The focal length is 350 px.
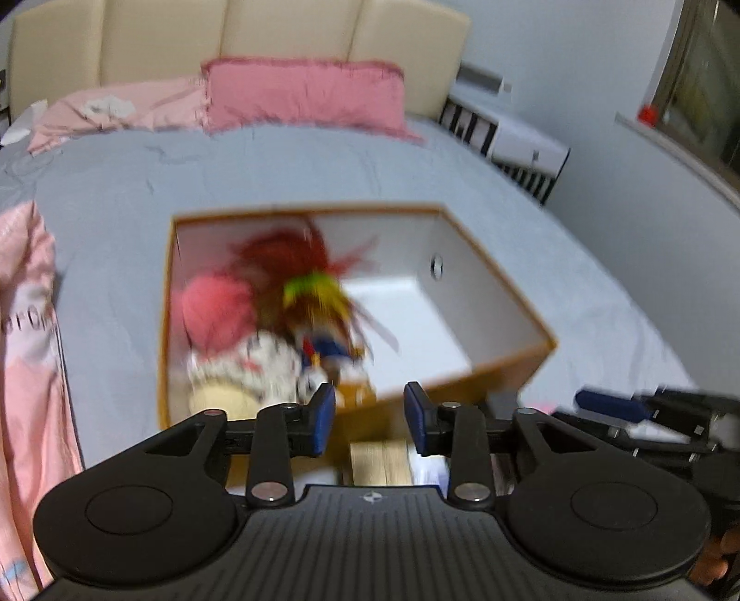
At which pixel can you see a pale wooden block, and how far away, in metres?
(380, 463), 0.232 metres

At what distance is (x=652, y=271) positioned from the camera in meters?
1.09

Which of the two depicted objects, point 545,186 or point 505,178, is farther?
point 545,186

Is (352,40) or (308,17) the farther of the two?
(352,40)

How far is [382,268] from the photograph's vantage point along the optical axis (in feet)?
1.42

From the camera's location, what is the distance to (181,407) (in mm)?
202

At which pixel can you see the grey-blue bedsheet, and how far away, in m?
[116, 241], 0.402 m

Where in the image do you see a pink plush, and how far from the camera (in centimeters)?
(215, 310), 28.7 centimeters

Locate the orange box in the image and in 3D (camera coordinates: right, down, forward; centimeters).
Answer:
(509, 365), at (10.4, 4.3, 24.6)

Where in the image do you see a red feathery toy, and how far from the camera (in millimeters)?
[278, 252], 324 millimeters

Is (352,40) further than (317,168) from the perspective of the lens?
Yes

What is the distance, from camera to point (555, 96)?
52.73 inches

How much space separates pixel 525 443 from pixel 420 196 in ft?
2.24

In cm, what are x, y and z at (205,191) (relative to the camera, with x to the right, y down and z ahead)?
(-29.6, -21.0, 53.9)

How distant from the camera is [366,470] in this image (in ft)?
0.74

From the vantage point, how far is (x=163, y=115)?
73.6 centimetres

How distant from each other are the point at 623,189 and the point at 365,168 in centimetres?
120.8

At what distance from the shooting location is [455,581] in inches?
1.54

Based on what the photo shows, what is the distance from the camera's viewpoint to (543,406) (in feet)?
1.21

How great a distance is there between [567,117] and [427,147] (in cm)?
95.5

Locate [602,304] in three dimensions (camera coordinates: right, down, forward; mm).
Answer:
(463, -11, 586)

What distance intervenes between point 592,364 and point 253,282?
1.568 ft
